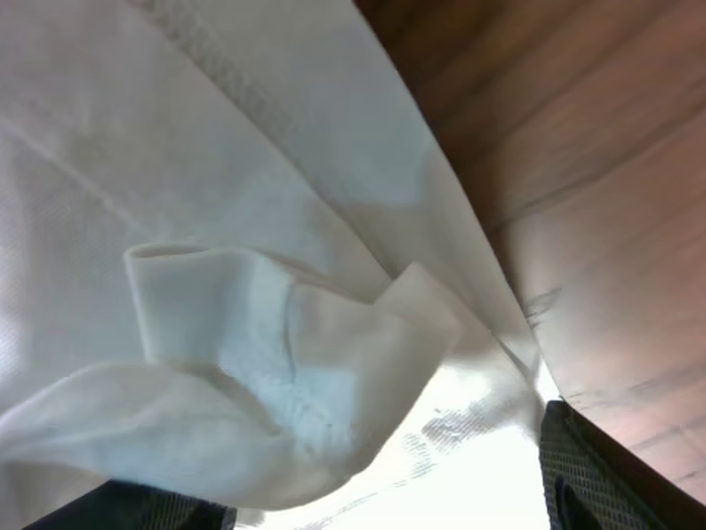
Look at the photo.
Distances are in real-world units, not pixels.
Straight-line distance, the spot at pixel (90, 386) to the spot at pixel (256, 311)?
It's about 3.5 centimeters.
What is the depth value of the spot at pixel (256, 311)?
It's about 8.5 centimeters away.
Find the distance between the spot at pixel (440, 354) and the camera.
Looks like 8.8 centimeters.
